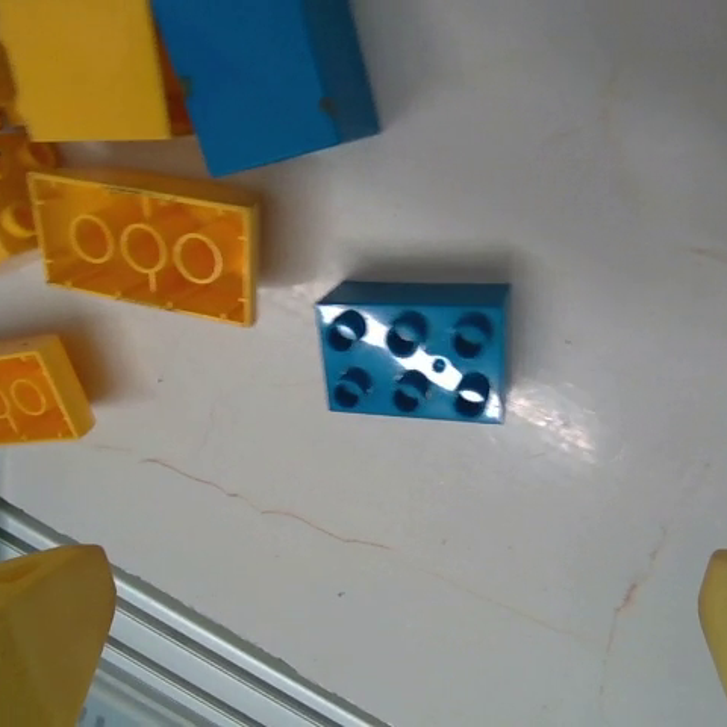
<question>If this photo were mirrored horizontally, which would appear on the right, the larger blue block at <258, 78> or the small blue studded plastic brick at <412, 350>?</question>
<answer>the larger blue block</answer>
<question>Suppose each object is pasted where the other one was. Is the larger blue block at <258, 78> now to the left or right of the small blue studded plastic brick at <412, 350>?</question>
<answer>right</answer>
